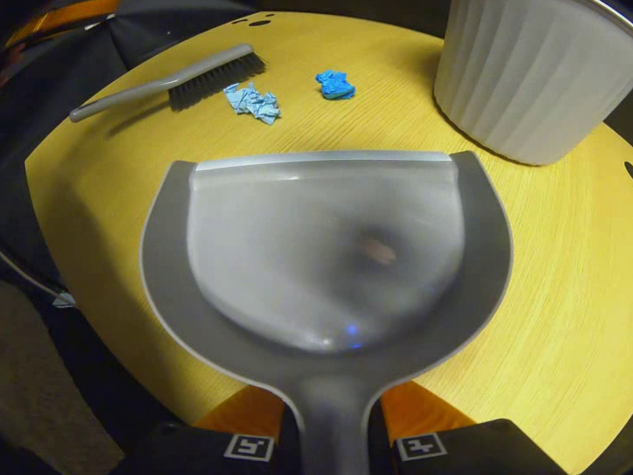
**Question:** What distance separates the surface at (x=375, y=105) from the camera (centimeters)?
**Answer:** Its depth is about 26.0 centimeters.

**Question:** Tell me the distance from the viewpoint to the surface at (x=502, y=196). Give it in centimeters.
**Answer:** It's about 20.3 centimeters away.

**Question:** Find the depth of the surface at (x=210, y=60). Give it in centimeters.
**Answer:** About 25.6 centimeters.

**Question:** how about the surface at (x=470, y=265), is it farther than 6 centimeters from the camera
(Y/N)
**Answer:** Y

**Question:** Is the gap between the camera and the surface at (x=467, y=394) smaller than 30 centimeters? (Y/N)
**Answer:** Y

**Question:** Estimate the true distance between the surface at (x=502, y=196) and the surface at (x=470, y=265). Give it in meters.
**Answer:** I'd say 0.107 meters.

